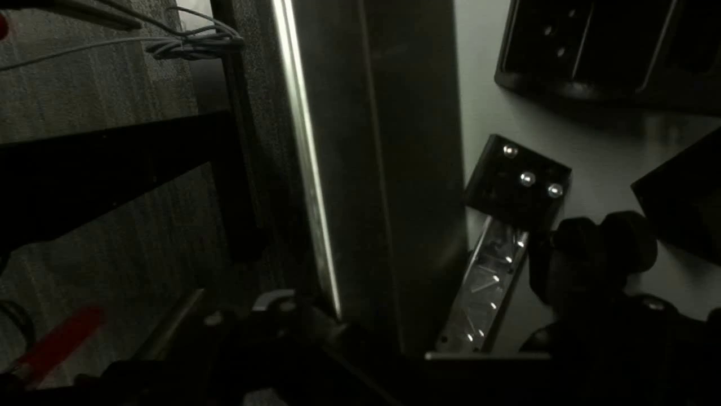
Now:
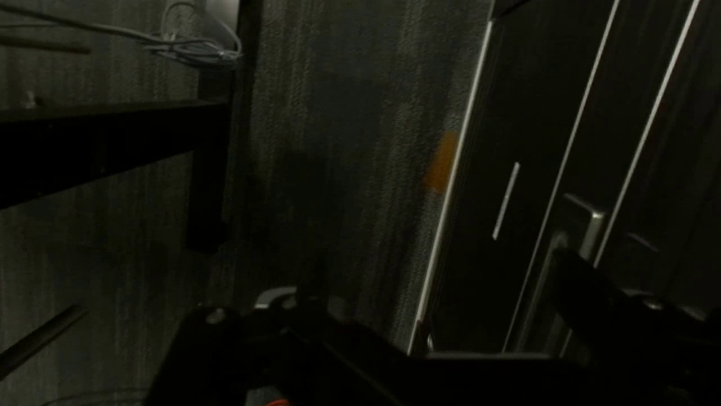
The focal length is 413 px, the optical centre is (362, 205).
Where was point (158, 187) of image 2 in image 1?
[185, 216]
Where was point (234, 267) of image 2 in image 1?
[281, 270]
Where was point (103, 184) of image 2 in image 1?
[132, 230]
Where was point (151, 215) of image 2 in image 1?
[187, 245]
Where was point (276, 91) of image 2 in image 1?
[270, 85]
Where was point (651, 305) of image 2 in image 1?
on the gripper
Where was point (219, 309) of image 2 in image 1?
on the gripper
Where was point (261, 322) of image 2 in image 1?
on the gripper
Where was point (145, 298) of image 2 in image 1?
hidden
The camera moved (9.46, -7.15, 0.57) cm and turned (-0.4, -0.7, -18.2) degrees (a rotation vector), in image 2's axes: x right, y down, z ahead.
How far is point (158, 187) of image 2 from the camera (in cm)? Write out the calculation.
Match in image 1: (185, 216)
Lens distortion: small
With the camera's turn undone = (185, 216) rotated by (0.4, 0.7, 18.2) degrees = (197, 158)
Parallax in x = 197 - 158 = 39 px
Pixels from centre = 197 - 362 = -165 px
Depth = (focal length × move right - pixels from centre × move ahead) / parallax = (413 × 9.46 - (-165) × 0.57) / 39 = (3906.98 - (-94.05)) / 39 = 4001.03 / 39 = 102.6 cm
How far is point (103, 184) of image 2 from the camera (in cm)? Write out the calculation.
Match in image 1: (132, 230)
Lens distortion: small
With the camera's turn undone = (132, 230) rotated by (0.4, 0.7, 18.2) degrees = (143, 155)
Parallax in x = 143 - 103 = 40 px
Pixels from centre = 143 - 362 = -219 px
Depth = (focal length × move right - pixels from centre × move ahead) / parallax = (413 × 9.46 - (-219) × 0.57) / 40 = (3906.98 - (-124.83)) / 40 = 4031.81 / 40 = 100.8 cm
